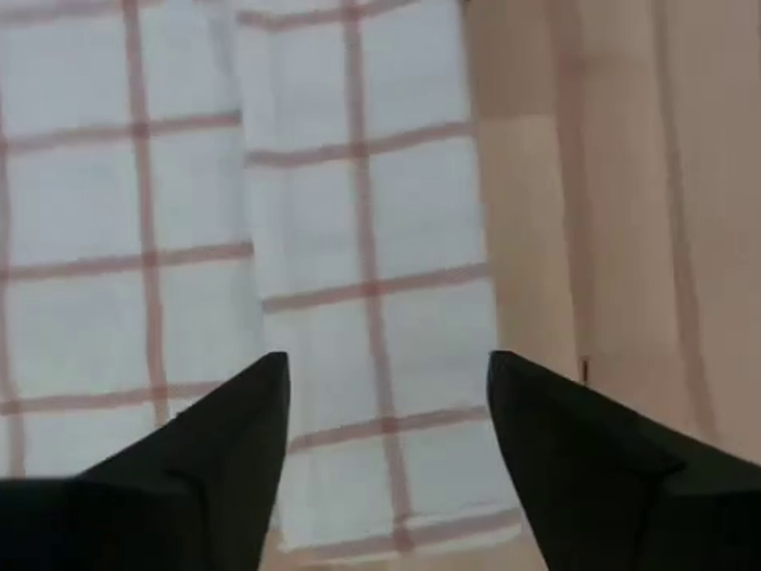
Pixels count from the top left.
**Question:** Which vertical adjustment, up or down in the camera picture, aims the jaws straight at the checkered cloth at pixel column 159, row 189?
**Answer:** up

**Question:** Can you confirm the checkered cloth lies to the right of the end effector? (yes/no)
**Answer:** No

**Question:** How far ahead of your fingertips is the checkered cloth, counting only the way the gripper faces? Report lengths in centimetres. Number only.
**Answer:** 13.7

